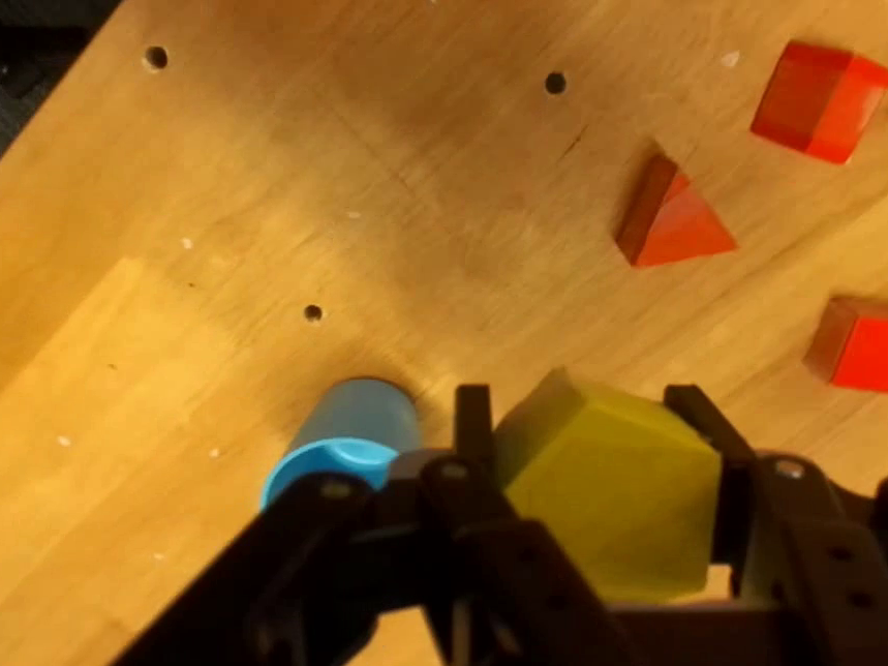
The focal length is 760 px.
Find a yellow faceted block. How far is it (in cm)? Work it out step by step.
Location: (630, 492)
Opposite edges: (529, 395), (706, 572)
Span in the image = sqrt((706 - 529)**2 + (572 - 395)**2) = 250 px
Actual span ~ 4.6 cm
Depth = focal length * actual span / span in the image = 760 * 4.6 / 250 = 14.0 cm
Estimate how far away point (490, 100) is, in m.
0.344
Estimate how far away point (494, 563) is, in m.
0.094
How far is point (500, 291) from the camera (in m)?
0.382
